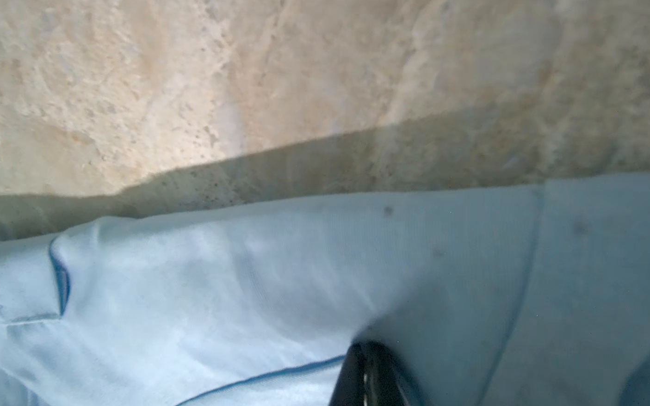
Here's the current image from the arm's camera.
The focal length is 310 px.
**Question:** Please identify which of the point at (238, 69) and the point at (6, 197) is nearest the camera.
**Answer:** The point at (238, 69)

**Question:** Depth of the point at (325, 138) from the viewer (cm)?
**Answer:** ~7.8 cm

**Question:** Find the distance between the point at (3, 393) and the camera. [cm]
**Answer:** ~17.1 cm

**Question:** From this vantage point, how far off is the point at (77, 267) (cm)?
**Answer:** ~12.7 cm

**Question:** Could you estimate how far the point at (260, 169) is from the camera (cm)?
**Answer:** ~9.0 cm

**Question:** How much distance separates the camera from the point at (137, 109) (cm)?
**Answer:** ~10.2 cm

